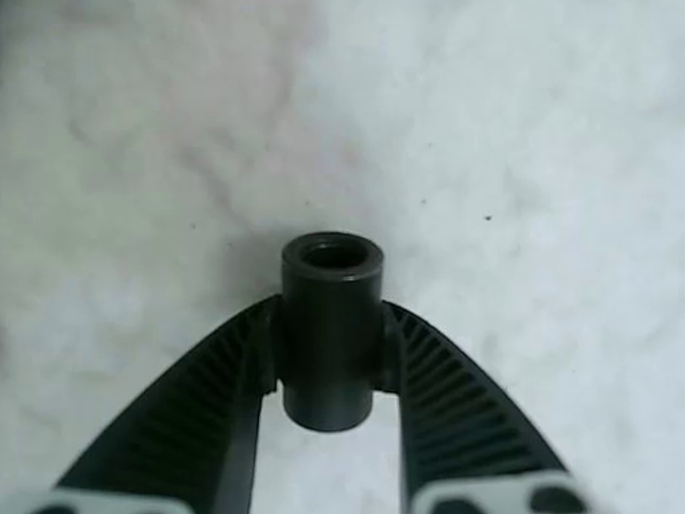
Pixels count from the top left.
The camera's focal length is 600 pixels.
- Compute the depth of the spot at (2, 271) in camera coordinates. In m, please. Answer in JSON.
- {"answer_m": 0.123}
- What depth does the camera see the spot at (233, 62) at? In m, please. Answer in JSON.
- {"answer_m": 0.111}
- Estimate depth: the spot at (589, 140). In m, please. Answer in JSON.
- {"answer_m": 0.117}
